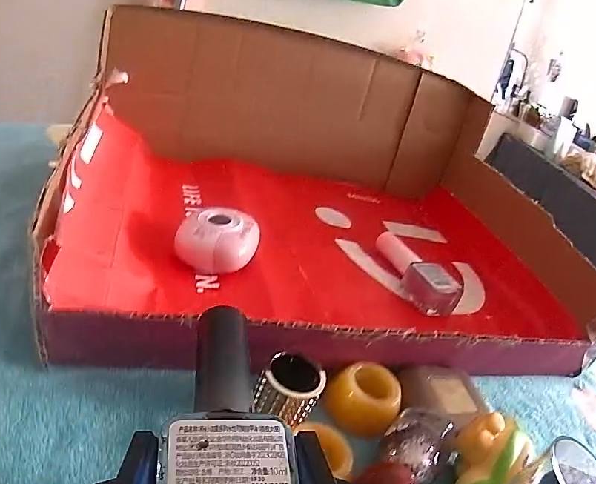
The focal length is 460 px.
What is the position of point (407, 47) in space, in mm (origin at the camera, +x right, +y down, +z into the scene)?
(360, -622, 1339)

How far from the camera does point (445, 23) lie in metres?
1.32

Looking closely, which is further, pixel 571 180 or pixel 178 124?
pixel 571 180

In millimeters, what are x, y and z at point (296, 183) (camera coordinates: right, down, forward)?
(-1, -55, 425)

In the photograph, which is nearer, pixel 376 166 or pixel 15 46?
pixel 376 166

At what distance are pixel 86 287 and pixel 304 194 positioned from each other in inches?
9.88

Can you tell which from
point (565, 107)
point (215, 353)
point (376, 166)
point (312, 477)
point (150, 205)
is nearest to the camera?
point (312, 477)

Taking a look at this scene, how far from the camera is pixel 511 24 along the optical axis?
135.0cm

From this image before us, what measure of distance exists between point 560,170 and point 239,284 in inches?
53.30

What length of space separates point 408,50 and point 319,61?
1.08 meters

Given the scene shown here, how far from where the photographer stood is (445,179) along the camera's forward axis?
1.592 feet

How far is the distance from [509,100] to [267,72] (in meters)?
1.43

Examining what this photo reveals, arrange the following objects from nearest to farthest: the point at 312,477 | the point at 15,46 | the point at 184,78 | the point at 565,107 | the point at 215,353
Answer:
the point at 312,477, the point at 215,353, the point at 184,78, the point at 15,46, the point at 565,107

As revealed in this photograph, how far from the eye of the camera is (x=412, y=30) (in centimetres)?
132.6

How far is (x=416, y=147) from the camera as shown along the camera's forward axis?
1.509 feet

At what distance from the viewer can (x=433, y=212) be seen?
47.4 cm

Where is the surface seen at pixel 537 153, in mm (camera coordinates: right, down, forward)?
(804, -323, 1368)

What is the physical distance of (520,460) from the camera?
0.537ft

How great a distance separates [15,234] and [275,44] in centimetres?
26.1

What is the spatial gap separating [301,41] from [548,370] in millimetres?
324

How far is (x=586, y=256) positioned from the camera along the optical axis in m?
1.10

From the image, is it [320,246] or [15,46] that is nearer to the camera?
[320,246]

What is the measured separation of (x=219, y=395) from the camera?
0.382ft
